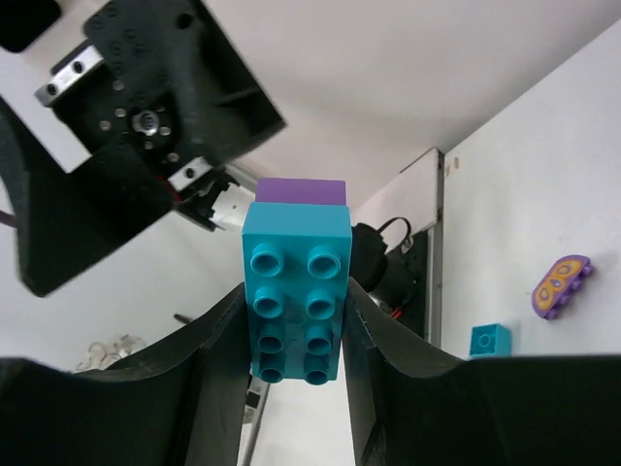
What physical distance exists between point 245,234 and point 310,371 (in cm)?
5.7

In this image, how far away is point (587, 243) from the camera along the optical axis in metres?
0.35

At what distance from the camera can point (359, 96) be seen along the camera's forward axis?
26.14 inches

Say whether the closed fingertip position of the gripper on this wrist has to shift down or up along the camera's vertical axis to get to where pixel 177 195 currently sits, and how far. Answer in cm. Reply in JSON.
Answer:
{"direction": "up", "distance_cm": 4.3}

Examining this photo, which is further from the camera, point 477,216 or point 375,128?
point 375,128

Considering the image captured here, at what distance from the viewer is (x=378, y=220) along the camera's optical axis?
0.76m

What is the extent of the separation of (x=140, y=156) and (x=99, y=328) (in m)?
1.70

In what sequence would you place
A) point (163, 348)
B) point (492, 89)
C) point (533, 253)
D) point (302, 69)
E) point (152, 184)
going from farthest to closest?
1. point (302, 69)
2. point (492, 89)
3. point (533, 253)
4. point (152, 184)
5. point (163, 348)

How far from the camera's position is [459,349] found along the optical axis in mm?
423

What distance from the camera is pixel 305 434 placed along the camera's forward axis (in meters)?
0.61

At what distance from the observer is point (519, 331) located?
367mm

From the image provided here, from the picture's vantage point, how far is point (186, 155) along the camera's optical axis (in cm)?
22.8

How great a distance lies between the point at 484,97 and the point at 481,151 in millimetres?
106

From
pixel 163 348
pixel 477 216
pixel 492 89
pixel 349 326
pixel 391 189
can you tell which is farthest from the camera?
pixel 391 189

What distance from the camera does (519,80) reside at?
1.896ft

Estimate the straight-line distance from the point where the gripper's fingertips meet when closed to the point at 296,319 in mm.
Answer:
24

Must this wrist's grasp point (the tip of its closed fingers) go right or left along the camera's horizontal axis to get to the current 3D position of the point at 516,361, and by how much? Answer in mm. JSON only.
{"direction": "right", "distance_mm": 23}

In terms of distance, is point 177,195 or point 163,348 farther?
point 177,195

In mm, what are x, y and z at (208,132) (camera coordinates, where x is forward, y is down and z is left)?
(139, -38, 38)

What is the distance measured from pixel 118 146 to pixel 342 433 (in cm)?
47.8

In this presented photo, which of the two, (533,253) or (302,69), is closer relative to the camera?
(533,253)

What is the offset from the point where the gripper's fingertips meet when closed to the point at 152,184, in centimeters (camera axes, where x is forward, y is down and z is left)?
(7.0, -4.8, 8.6)

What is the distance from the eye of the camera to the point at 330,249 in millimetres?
113

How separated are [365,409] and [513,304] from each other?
369 millimetres

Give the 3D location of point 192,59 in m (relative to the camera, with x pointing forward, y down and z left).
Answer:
(0.163, -0.075, 0.051)

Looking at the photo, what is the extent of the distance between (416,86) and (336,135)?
177 millimetres

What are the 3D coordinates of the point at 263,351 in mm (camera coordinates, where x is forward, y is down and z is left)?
(136, 41, 17)
